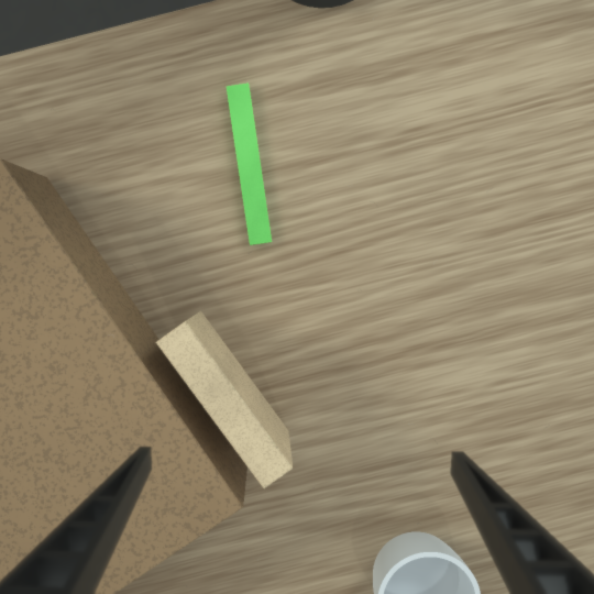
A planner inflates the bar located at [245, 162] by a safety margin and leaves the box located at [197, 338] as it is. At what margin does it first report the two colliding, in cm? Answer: about 5 centimeters
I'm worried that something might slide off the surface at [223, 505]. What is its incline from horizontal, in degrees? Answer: about 0 degrees
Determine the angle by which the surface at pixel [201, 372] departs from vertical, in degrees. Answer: about 90 degrees
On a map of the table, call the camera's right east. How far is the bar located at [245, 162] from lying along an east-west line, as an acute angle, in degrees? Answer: about 82 degrees
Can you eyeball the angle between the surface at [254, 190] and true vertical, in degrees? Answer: about 90 degrees
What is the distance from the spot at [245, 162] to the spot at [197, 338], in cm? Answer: about 13 centimeters
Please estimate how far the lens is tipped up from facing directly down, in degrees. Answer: about 4 degrees
